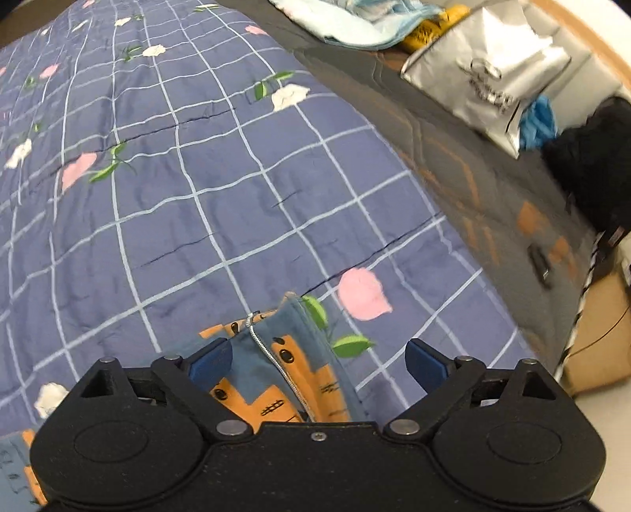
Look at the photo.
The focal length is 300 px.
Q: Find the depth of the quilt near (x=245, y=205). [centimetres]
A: 24.3
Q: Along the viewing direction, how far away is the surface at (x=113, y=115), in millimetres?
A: 241
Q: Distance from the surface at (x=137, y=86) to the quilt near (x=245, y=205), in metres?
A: 0.256
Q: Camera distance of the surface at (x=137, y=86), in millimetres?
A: 272
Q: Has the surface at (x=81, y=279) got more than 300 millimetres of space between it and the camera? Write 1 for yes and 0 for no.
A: 0
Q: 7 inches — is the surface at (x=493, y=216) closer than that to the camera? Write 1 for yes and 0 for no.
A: 0
